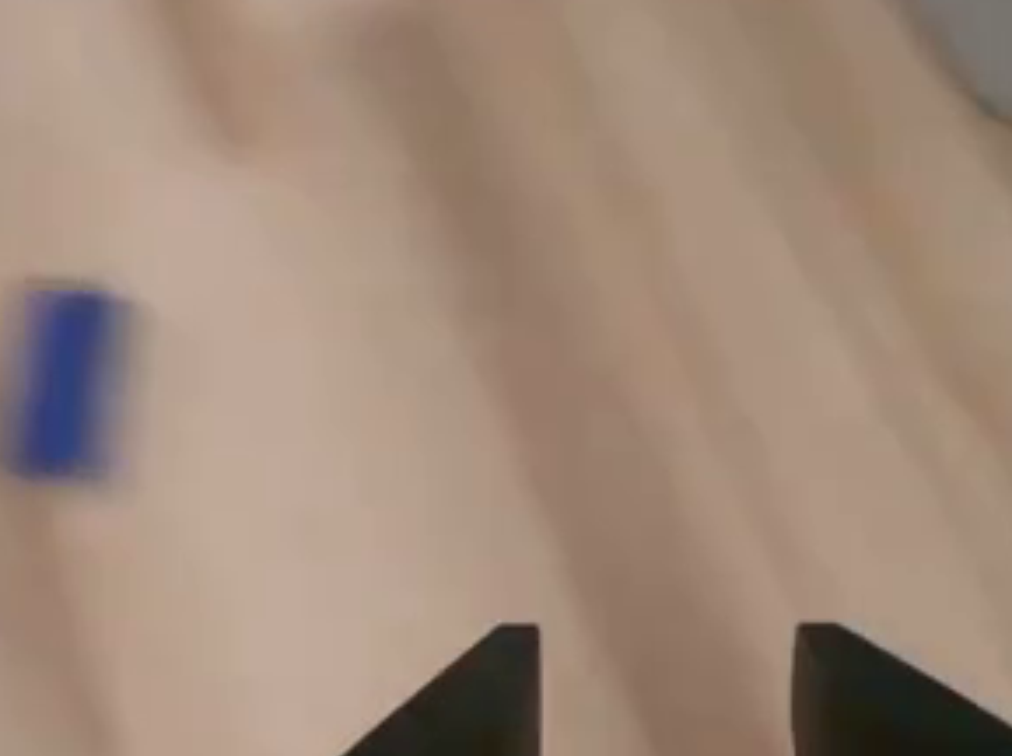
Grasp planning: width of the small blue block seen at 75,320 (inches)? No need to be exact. 1 in
